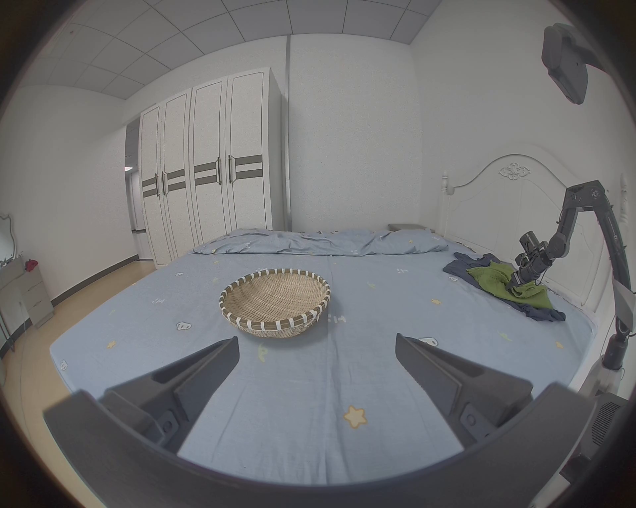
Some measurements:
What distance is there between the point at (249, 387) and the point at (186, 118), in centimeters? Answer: The point at (186, 118) lies at a distance from the point at (249, 387) of about 204.8 cm.
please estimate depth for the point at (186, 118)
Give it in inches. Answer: The camera sees the point at (186, 118) at a depth of 42.7 in.
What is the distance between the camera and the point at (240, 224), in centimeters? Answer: The range from the camera to the point at (240, 224) is 143.9 cm.
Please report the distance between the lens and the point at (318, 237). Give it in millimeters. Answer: The camera is separated from the point at (318, 237) by 995 mm.
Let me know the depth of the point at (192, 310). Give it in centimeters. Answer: The camera is separated from the point at (192, 310) by 44.0 cm.
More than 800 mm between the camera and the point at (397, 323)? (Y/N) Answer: N
